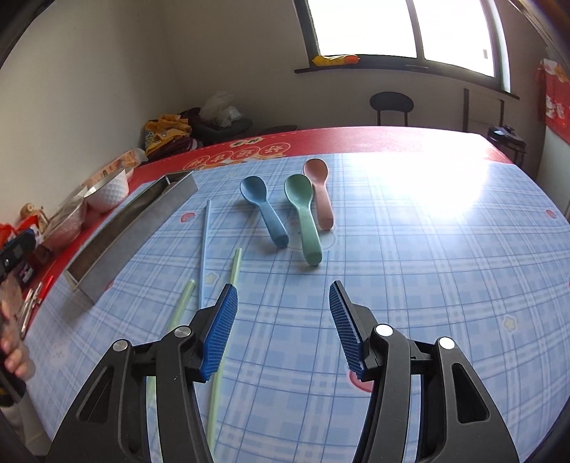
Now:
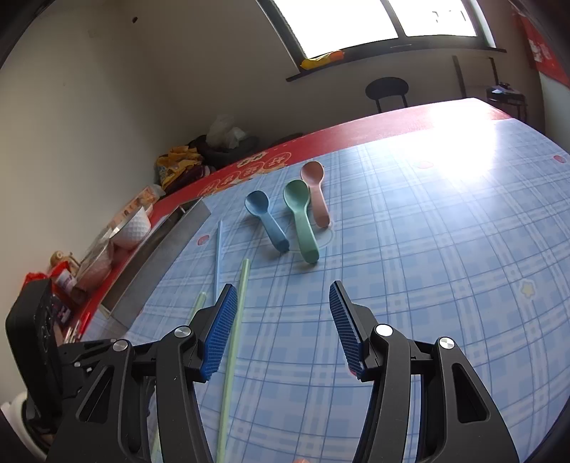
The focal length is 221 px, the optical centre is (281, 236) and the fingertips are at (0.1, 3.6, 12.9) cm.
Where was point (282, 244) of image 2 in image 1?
[281, 239]
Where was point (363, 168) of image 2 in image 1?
[367, 178]
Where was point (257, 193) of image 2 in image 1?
[254, 179]
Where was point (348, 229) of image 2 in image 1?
[352, 237]
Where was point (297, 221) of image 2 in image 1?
[301, 218]
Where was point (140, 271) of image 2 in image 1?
[115, 241]
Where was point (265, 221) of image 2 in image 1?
[264, 211]
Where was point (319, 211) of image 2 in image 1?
[323, 212]
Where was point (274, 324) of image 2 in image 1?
[269, 325]
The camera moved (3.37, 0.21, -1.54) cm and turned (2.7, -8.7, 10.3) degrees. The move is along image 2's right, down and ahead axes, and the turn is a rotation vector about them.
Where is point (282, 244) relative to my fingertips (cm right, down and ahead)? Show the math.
Same point in image 1: (281, 239)
Lens distortion: small
Without the rotation = (281, 239) rotated by (-2.7, 8.7, -10.3) degrees = (316, 246)
Disparity in x = 316 - 282 = 34 px
Pixels from centre = 316 - 281 = 35 px
Depth = (focal length * move right - pixels from centre * move ahead) / disparity = (221 * 3.37 - 35 * (-1.54)) / 34 = (744.77 - (-53.9)) / 34 = 798.67 / 34 = 23.5 cm
Right of the camera = (x - centre x) * depth / focal length = (282 - 281) * 23.5 / 221 = 0.1 cm
Down from the camera = (y - centre y) * depth / focal length = (244 - 236) * 23.5 / 221 = 0.9 cm
From the fingertips = (right, down, depth) - fingertips = (0.1, 0.9, 23.5) - (0.1, 3.6, 12.9) = (0.0, -2.7, 10.6) cm
Between the fingers? no
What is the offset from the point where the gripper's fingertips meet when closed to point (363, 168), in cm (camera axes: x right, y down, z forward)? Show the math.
Same point in image 1: (367, 178)
Lens distortion: small
Without the rotation = (367, 178) rotated by (-2.7, 8.7, -10.3) degrees = (395, 167)
Disparity in x = 395 - 363 = 32 px
Pixels from centre = 395 - 281 = 114 px
Depth = (focal length * move right - pixels from centre * move ahead) / disparity = (221 * 3.37 - 114 * (-1.54)) / 32 = (744.77 - (-175.56)) / 32 = 920.33 / 32 = 28.8 cm
Right of the camera: about 11.7 cm
Down from the camera: about -9.6 cm
From the fingertips = (right, down, depth) - fingertips = (11.7, -9.6, 28.8) - (0.1, 3.6, 12.9) = (11.6, -13.2, 15.9) cm
Between the fingers? no
